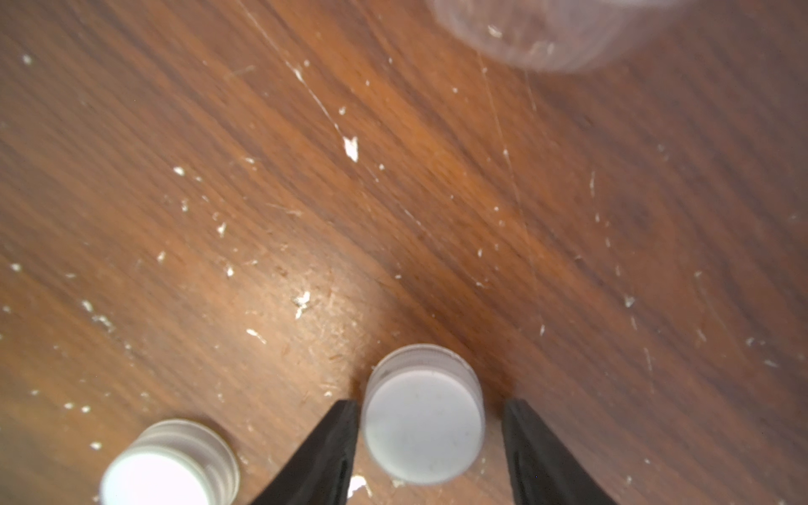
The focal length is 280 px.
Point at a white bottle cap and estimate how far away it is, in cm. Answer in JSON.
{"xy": [422, 409], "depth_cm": 8.7}
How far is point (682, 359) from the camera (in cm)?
9.9
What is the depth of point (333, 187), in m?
0.092
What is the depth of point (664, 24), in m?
0.084
